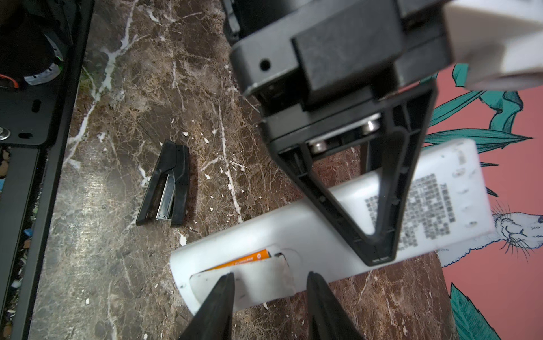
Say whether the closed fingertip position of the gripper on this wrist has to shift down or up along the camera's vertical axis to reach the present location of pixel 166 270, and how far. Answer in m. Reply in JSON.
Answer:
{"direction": "down", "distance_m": 0.061}

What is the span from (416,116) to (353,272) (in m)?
0.081

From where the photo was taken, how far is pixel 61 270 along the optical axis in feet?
0.664

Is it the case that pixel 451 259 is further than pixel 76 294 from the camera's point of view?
Yes

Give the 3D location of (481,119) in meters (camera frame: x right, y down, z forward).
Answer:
(0.489, -0.122, 0.438)

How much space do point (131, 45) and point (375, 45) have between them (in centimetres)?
36.8

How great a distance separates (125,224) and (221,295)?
22.4 centimetres

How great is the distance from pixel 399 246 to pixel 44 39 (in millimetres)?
399

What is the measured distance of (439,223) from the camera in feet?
0.318

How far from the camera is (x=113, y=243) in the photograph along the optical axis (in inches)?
8.86

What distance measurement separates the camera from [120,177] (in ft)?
0.797

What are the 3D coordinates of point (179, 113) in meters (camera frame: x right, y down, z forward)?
(-0.138, -0.090, 0.293)

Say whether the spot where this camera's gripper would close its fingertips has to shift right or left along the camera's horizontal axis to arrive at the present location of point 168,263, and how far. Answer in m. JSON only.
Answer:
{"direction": "left", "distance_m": 0.127}

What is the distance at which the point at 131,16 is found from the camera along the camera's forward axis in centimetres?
29.9

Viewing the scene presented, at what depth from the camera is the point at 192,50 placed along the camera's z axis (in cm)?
32.7

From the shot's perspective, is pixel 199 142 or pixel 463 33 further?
pixel 199 142

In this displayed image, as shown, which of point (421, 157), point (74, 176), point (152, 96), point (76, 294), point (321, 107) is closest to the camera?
point (321, 107)

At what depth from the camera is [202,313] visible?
6.6cm

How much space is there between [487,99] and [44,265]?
0.806m

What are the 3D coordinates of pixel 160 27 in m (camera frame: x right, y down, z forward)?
(-0.179, -0.229, 0.314)

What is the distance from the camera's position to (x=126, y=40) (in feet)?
0.940

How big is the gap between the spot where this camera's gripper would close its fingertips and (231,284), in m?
0.019

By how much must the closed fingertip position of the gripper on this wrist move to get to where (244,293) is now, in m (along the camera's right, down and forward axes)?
(-0.014, 0.014, 0.019)

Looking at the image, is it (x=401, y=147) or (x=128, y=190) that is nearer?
(x=401, y=147)

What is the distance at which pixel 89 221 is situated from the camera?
0.221m

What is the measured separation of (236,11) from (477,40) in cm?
10.9

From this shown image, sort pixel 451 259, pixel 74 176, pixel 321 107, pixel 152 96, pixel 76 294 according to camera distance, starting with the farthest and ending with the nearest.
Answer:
pixel 451 259
pixel 152 96
pixel 74 176
pixel 76 294
pixel 321 107
